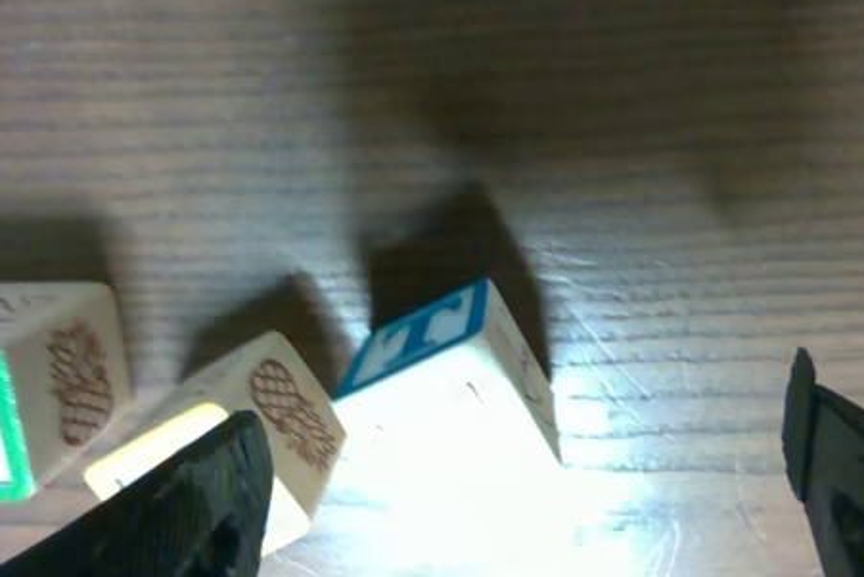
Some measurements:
Under 10 cm from my fingertips to the pale block near column 16, row 346? Reply YES or NO.
YES
